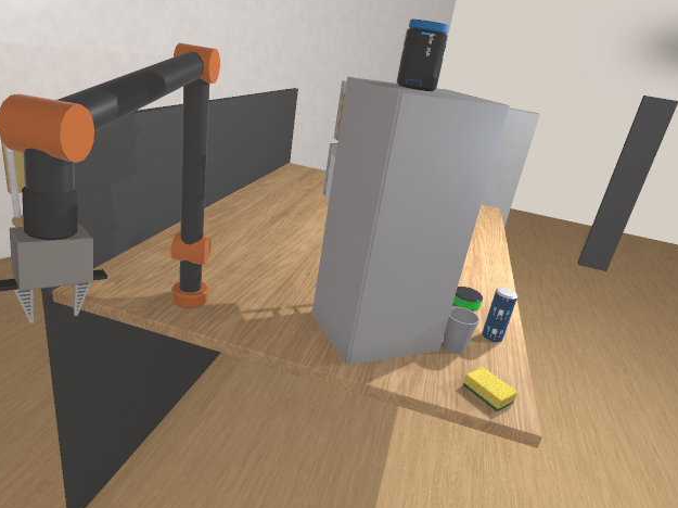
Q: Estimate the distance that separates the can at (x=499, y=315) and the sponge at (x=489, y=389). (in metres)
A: 0.242 m
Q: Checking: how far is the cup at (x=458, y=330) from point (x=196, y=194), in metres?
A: ~0.660 m
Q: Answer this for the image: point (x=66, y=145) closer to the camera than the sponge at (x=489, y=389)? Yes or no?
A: Yes.
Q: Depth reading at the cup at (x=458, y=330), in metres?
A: Close to 1.096 m.
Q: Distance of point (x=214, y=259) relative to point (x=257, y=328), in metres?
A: Roughly 0.363 m.
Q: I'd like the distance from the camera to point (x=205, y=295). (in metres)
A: That's 1.144 m.
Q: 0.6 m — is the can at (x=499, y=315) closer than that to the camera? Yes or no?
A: No.
